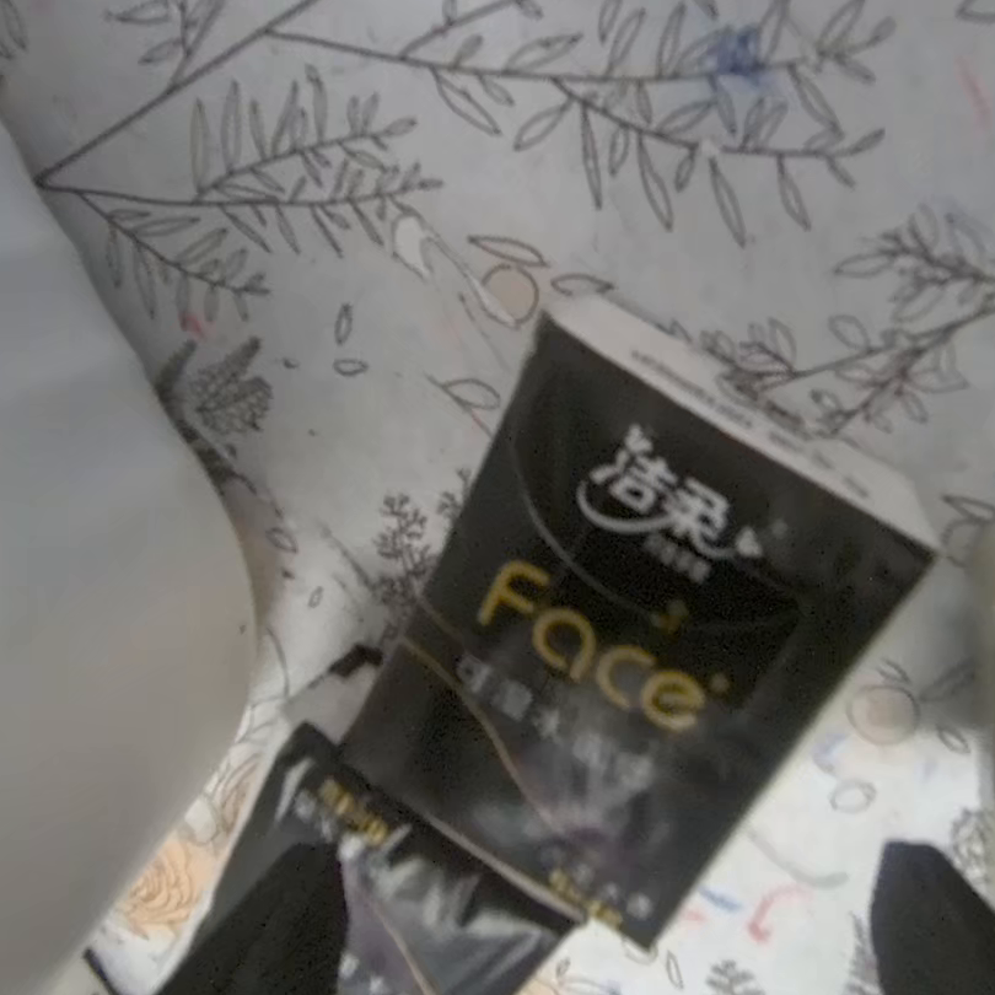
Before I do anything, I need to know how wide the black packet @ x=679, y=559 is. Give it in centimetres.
About 4.4 centimetres.
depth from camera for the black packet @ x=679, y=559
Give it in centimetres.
About 8.5 centimetres.
